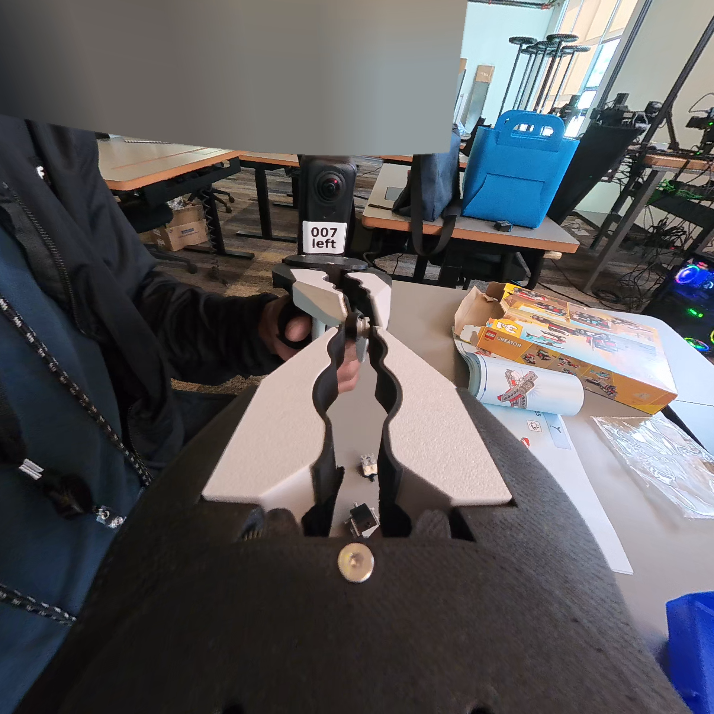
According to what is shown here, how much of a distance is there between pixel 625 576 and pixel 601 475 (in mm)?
106

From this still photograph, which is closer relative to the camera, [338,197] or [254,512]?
[254,512]

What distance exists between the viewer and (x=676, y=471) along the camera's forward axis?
36.1 centimetres

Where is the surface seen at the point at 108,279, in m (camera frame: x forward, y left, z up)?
(0.255, 0.212, 0.066)

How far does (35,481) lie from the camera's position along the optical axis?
0.196m

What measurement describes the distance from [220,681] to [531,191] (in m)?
1.308

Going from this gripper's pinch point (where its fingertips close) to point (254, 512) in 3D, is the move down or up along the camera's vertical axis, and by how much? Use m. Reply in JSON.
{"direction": "down", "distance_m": 0.047}

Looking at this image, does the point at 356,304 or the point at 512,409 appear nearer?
the point at 356,304

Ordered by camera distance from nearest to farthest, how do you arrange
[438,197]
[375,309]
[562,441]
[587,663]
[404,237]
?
1. [587,663]
2. [375,309]
3. [562,441]
4. [438,197]
5. [404,237]

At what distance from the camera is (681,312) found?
2.009 metres

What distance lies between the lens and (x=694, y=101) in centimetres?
276.1

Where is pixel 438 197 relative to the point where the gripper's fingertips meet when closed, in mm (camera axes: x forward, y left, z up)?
(863, -278, 527)

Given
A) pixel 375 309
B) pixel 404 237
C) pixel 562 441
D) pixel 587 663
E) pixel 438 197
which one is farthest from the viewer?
pixel 404 237

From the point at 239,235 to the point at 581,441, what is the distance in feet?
9.921

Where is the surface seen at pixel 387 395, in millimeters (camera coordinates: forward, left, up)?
(101, -10, -13)

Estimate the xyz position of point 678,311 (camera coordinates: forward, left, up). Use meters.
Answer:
(2.026, -2.174, 0.311)

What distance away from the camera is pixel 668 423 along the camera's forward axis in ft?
1.384

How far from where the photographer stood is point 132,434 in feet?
1.044

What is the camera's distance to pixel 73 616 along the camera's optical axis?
0.211m

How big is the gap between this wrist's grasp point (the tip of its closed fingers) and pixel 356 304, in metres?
0.058

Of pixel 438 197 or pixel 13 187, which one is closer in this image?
pixel 13 187

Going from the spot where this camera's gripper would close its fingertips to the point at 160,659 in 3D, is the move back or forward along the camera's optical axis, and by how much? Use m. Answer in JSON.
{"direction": "back", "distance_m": 0.113}

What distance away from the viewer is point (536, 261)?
1296 mm

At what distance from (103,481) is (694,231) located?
3.483 metres

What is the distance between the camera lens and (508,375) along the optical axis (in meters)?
0.388

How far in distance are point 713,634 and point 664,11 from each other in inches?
217.64

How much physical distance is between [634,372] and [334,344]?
51.1 cm
